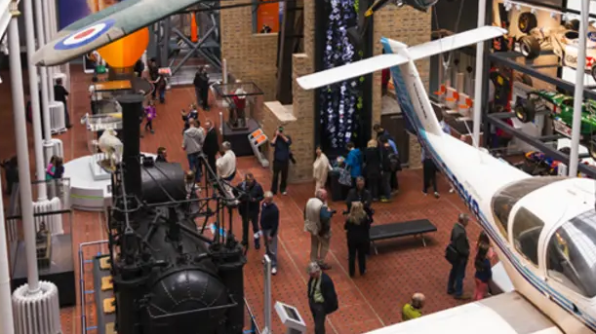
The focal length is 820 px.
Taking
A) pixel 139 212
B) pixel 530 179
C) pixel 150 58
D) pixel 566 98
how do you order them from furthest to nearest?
pixel 150 58, pixel 566 98, pixel 139 212, pixel 530 179

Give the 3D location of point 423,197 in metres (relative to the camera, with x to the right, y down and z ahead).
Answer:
(2.89, 0.69, 18.67)

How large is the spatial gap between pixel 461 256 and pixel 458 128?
28.8ft

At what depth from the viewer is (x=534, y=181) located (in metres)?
9.29

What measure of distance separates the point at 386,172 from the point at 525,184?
9285 millimetres

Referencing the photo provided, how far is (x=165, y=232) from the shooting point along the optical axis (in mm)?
11439

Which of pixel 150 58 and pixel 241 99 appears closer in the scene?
pixel 241 99

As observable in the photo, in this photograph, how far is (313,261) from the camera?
48.0 feet

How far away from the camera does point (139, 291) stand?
10232 mm

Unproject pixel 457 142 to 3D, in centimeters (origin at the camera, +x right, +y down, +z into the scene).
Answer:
(249, -38, 1256)

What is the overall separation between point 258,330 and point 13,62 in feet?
17.4

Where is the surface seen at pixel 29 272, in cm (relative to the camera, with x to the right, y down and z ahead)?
(-391, 153, 1235)

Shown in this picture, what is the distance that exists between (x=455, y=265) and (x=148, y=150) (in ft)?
34.4

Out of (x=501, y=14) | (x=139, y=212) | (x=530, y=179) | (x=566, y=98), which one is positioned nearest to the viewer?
(x=530, y=179)

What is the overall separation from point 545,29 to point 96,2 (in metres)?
18.6

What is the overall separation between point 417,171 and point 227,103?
5.97 m

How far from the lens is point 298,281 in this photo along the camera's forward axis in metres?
14.5

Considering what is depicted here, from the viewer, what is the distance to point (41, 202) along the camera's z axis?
51.5ft

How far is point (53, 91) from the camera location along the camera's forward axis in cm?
2329

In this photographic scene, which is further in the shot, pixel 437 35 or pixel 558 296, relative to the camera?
pixel 437 35

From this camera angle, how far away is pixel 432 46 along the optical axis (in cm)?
1148

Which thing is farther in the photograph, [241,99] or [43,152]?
[241,99]

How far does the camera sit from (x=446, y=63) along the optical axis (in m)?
26.6
